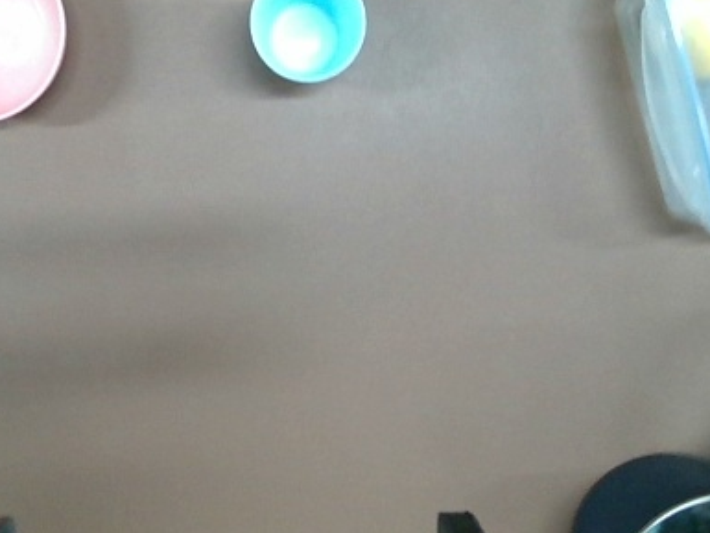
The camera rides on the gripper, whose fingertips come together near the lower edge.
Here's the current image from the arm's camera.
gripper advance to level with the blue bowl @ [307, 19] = 40.0cm
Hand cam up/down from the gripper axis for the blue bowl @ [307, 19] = Up
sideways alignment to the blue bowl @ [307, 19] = 3.7cm right
